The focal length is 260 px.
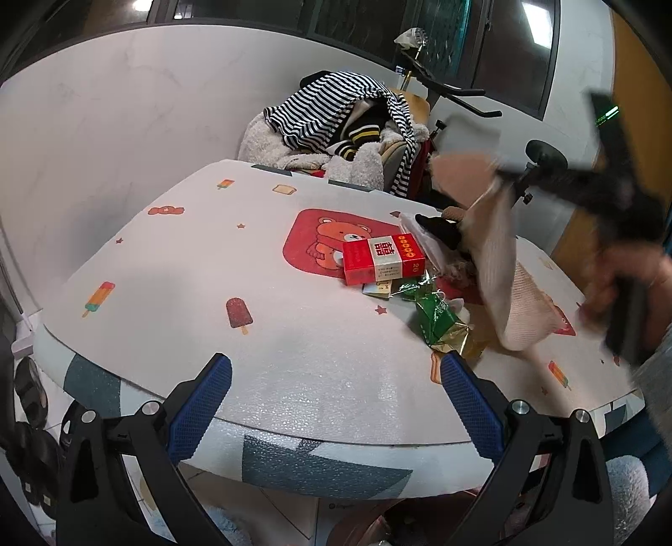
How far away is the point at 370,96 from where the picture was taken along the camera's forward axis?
0.70 metres

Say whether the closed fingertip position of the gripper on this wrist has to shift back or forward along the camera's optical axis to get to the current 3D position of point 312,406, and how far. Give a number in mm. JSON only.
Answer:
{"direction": "forward", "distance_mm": 40}

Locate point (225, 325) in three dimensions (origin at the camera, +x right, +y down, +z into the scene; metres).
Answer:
(-0.095, 0.040, 0.209)

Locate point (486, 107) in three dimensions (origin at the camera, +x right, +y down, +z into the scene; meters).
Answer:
(0.821, -0.923, 0.975)

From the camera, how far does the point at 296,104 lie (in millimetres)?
774

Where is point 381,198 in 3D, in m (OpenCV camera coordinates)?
(0.103, -0.176, 0.539)

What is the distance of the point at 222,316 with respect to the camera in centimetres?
21.7

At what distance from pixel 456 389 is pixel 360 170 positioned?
688mm

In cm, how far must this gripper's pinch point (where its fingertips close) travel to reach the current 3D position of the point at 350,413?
7.7

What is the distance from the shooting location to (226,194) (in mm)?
405

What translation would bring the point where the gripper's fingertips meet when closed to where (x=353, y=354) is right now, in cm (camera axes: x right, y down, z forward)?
(1.7, 2.9, 8.4)

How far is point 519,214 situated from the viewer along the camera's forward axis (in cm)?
106.0

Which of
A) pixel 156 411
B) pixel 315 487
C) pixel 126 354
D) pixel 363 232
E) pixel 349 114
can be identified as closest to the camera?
pixel 156 411

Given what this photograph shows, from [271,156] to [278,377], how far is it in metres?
0.82

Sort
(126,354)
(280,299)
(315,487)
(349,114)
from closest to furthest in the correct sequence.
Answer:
1. (315,487)
2. (126,354)
3. (280,299)
4. (349,114)

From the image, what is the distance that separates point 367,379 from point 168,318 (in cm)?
18.3

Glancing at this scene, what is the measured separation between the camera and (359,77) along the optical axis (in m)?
0.72

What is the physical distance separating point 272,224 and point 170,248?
0.15m

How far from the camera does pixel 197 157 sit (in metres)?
0.84

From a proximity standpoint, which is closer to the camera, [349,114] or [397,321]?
[397,321]

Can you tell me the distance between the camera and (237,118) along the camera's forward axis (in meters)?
0.85

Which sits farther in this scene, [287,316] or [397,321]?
[397,321]

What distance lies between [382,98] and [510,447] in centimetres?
94.8

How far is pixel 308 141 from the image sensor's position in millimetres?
803

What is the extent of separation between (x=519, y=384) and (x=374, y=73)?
1.56 meters

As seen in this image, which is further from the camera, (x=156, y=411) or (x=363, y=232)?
(x=363, y=232)

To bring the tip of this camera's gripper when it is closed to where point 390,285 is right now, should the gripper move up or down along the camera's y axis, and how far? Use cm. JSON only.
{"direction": "up", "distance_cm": 2.8}
